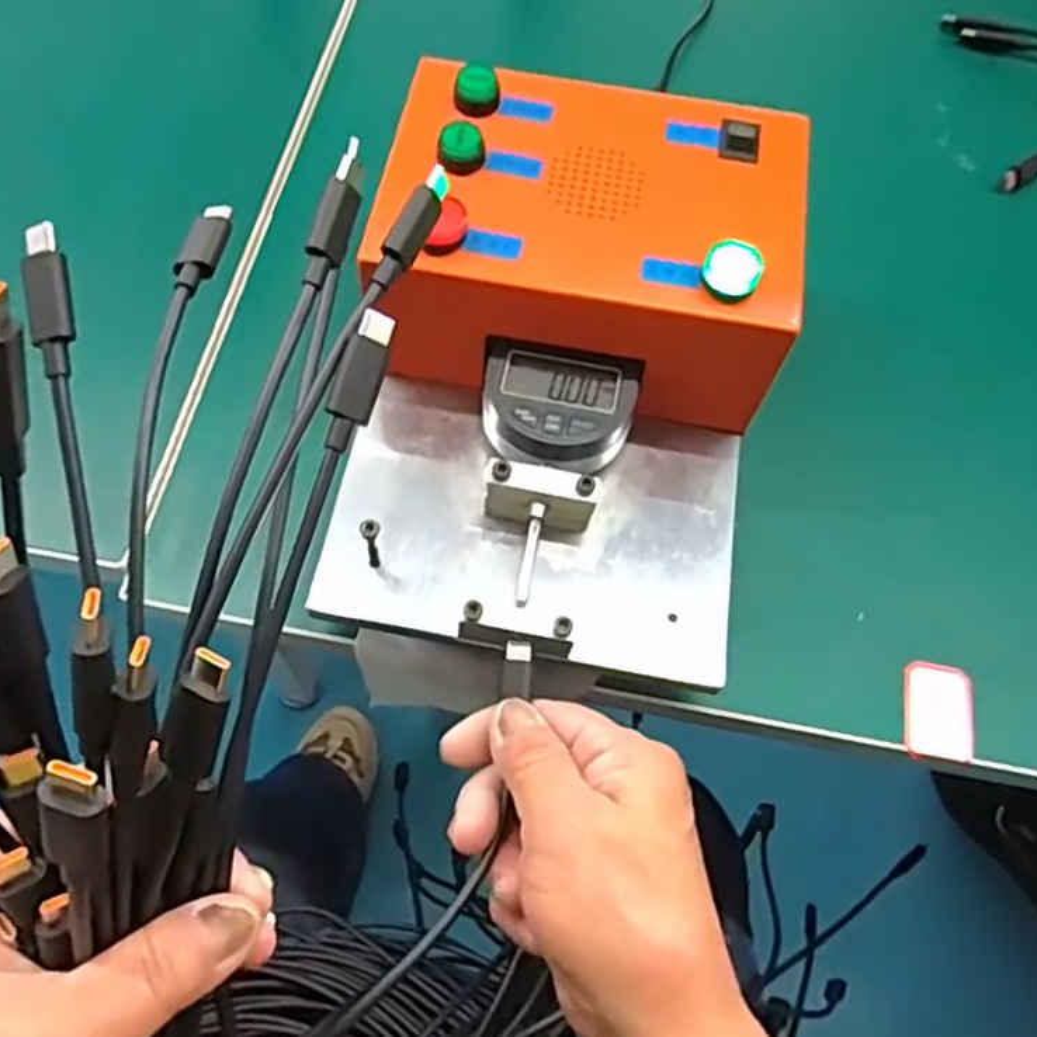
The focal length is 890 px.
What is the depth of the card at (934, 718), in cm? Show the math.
Edge pixels: (938, 664), (938, 760)
Real size ~ 3.6 cm
Size in pixels = 760 - 664 = 96 px
Depth = focal length * real size / size in pixels = 890 * 3.6 / 96 = 33.4 cm
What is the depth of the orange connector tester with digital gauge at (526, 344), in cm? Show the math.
Edge pixels: (560, 77), (468, 711)
Real size ~ 24.3 cm
Size in pixels = sqrt((560 - 468)**2 + (711 - 77)**2) = 641 px
Depth = focal length * real size / size in pixels = 890 * 24.3 / 641 = 33.7 cm
